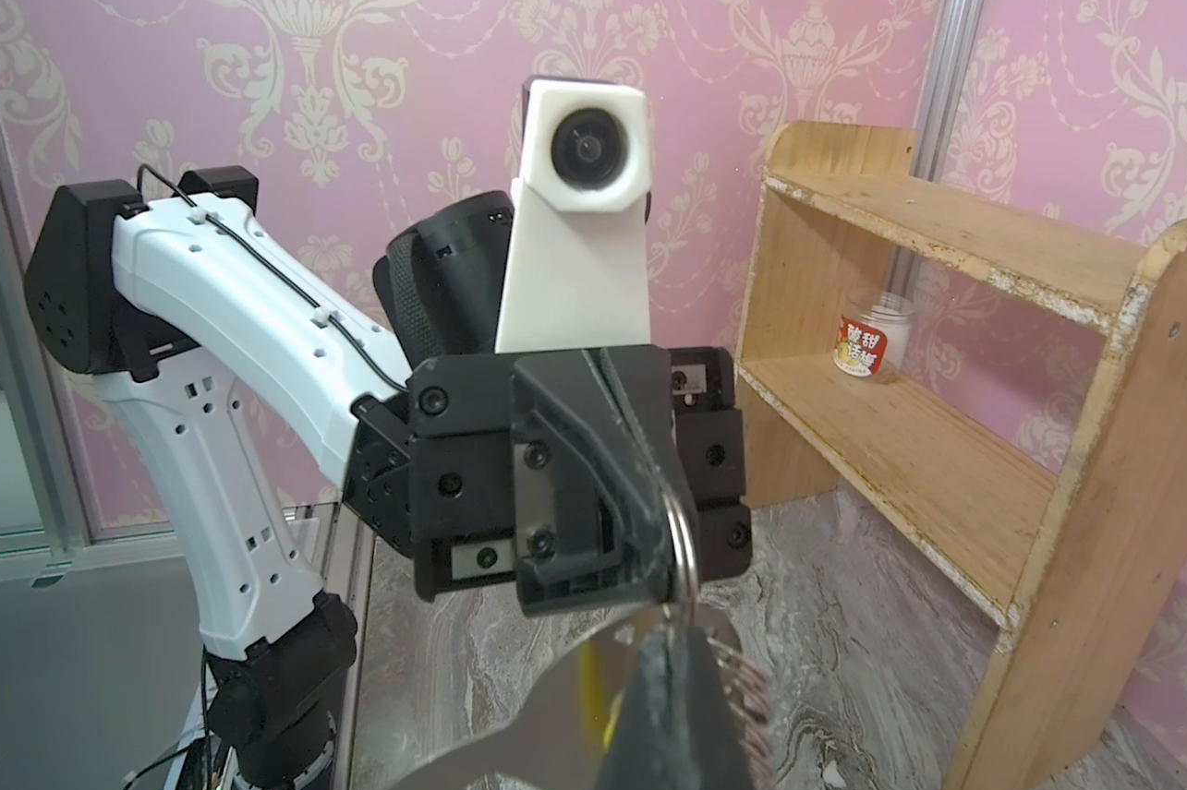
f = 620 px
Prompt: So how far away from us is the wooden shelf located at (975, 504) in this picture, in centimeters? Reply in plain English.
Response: The camera is 54.6 cm from the wooden shelf located at (975, 504).

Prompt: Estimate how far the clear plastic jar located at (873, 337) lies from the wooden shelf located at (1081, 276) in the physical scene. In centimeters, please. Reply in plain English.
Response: I'd say 30.7 cm.

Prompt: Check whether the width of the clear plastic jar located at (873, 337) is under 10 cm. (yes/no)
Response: yes

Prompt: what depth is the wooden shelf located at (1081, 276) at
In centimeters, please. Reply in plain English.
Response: Somewhere near 42.3 cm.

